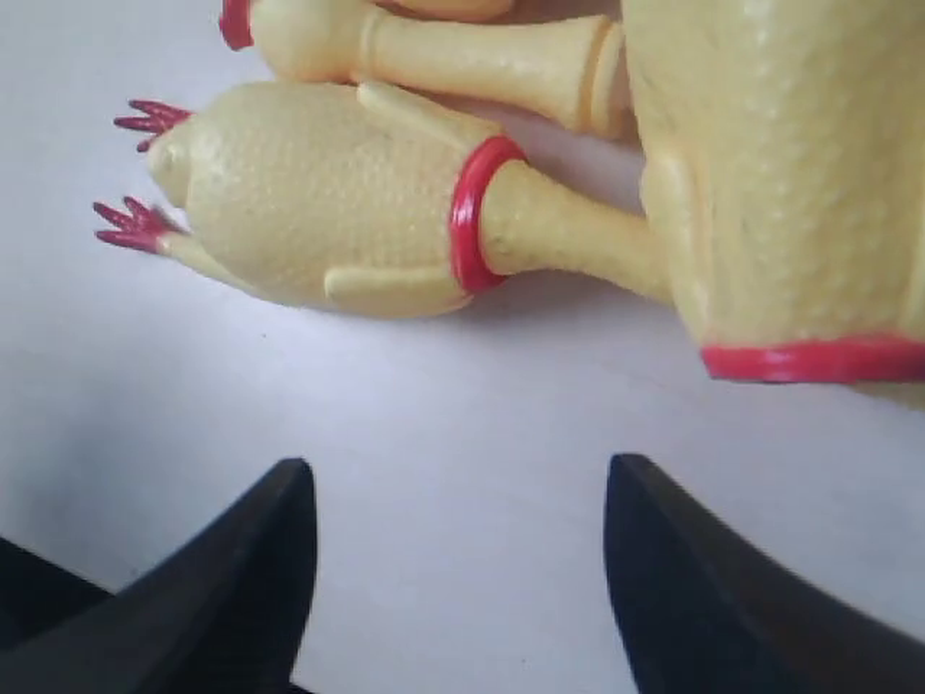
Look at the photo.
By how much should the gripper move forward to bring its tips level with the large yellow rubber chicken at column 367, row 198 in centimeters? 12.6 cm
From the end effector's own viewpoint, up or down to point at the large yellow rubber chicken at column 367, row 198? up
Should you shift left or right to be lined up with the large yellow rubber chicken at column 367, row 198? left
